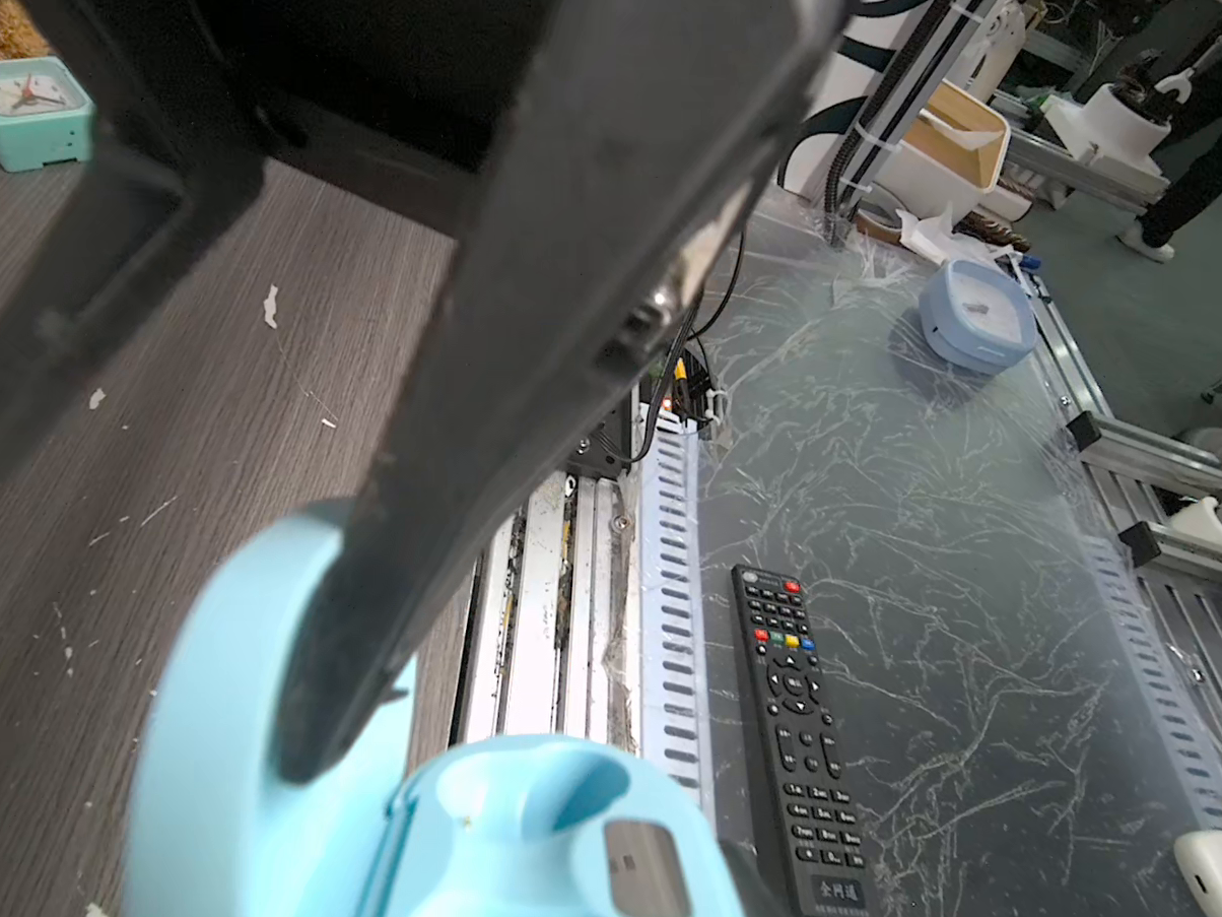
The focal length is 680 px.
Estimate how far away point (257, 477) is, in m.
0.356
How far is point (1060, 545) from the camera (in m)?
0.533
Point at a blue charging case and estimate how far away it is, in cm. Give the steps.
Pixel: (975, 314)
Endpoints: (934, 275), (1018, 360)
Apparent size = √((1018 − 934)² + (360 − 275)²) = 120 px
Physical size ≈ 10.5 cm
Distance = focal length × physical size / apparent size = 680 × 10.5 / 120 = 59.5 cm
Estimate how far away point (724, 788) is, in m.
0.339
